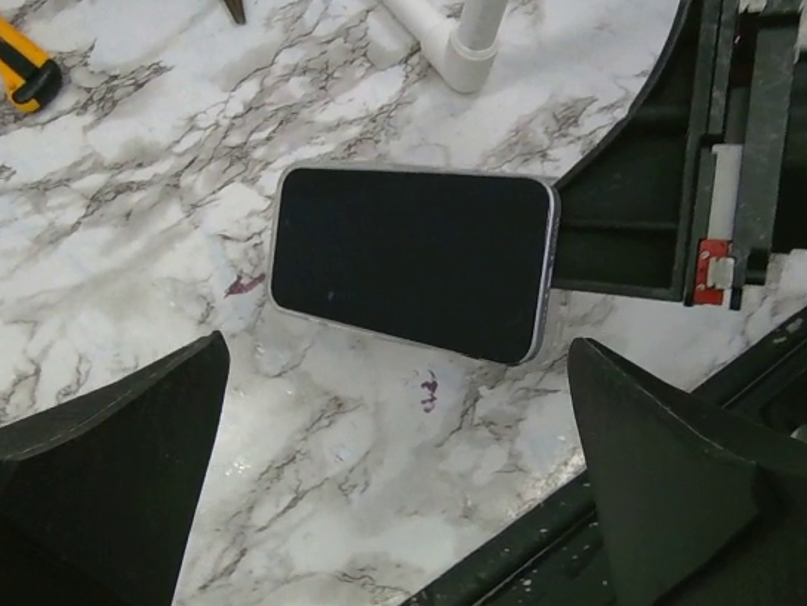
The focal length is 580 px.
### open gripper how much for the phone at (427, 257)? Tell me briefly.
6.9 cm, roughly.

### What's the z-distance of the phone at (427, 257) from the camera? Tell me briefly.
It's about 23.3 cm away.

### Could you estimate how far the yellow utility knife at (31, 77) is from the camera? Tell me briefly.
Maybe 37.2 cm.

